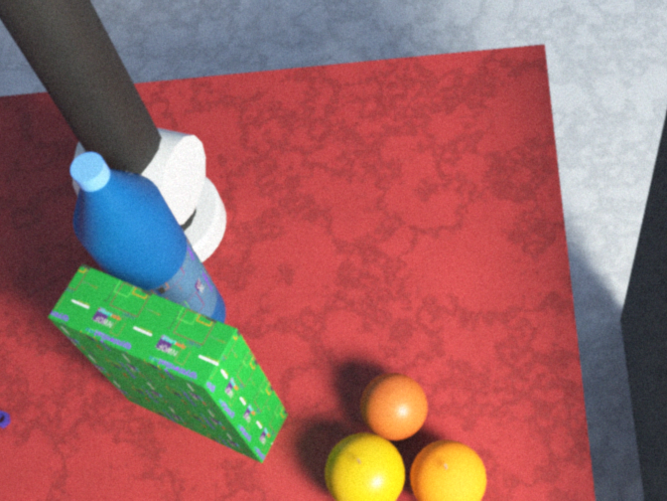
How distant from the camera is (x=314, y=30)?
242.9 centimetres

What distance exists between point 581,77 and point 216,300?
1.406m

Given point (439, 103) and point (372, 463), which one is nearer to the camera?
point (372, 463)

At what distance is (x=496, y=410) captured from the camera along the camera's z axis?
1.023m

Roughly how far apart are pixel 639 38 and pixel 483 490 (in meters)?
1.586

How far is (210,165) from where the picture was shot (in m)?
1.223

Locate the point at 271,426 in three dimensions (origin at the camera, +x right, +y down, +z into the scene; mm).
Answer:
(-63, 180, 1023)

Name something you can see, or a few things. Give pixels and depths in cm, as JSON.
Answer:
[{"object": "ball", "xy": [393, 406], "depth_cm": 97.4}, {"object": "bottle", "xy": [139, 237], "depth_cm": 90.4}, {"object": "box", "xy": [172, 361], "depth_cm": 85.7}]

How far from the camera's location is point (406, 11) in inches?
94.91

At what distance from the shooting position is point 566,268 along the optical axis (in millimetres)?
1085

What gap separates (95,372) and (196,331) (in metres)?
0.295

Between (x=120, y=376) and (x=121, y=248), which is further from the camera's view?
(x=120, y=376)

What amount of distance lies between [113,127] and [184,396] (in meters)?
0.264

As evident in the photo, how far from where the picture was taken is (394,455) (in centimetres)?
96.1

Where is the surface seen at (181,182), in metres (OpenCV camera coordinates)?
(-0.162, -0.072, 1.060)

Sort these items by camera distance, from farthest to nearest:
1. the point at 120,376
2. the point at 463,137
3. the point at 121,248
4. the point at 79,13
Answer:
the point at 463,137 → the point at 120,376 → the point at 121,248 → the point at 79,13

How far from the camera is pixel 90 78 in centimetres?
89.4

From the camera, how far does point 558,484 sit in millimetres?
979
